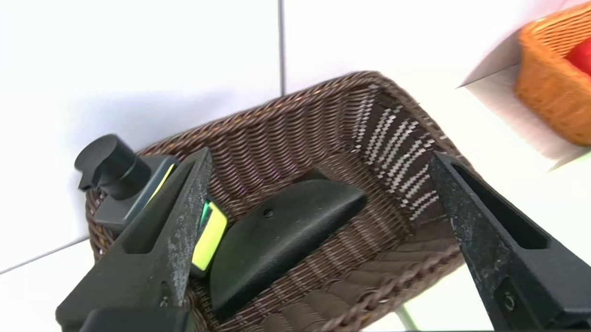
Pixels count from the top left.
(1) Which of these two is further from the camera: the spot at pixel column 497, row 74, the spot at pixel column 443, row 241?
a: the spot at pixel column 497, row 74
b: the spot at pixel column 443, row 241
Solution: a
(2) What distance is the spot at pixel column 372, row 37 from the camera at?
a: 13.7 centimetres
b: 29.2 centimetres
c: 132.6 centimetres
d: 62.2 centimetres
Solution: b
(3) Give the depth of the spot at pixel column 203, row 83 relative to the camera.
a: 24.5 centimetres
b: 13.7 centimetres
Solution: a
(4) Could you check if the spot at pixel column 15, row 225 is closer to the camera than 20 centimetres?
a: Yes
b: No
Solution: b
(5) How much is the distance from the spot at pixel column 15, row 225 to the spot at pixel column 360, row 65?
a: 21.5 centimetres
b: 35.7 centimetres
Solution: b
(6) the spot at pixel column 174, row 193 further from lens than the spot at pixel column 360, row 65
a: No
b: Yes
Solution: a
